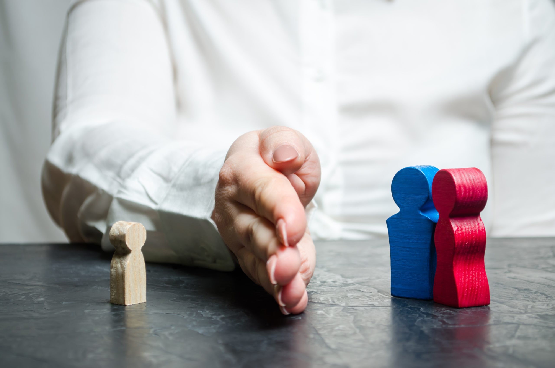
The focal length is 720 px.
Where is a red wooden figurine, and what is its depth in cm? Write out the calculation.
Location: (461, 237)
Opposite edges: (458, 168), (462, 307)
Size in the image = √((462 − 458)² + (307 − 168)²) = 139 px
True size ≈ 6.4 cm
Distance from the camera = focal length × true size / size in the image = 720 × 6.4 / 139 = 33.2 cm
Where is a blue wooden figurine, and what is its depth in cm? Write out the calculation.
Location: (413, 233)
Opposite edges: (413, 298), (414, 166)
Size in the image = √((414 − 413)² + (298 − 166)²) = 132 px
True size ≈ 6.3 cm
Distance from the camera = focal length × true size / size in the image = 720 × 6.3 / 132 = 34.4 cm
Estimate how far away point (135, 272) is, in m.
0.339
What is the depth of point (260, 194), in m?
0.306
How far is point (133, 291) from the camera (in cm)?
33.4
